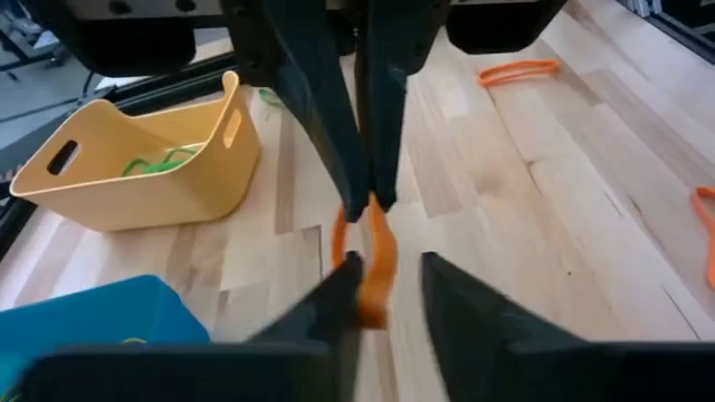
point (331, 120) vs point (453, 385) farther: Point (331, 120)
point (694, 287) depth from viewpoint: 209 millimetres
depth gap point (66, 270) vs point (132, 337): 77 millimetres
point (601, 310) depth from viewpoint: 213 millimetres
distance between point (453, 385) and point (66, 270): 412 millimetres
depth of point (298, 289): 274 millimetres
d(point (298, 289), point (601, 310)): 199 millimetres
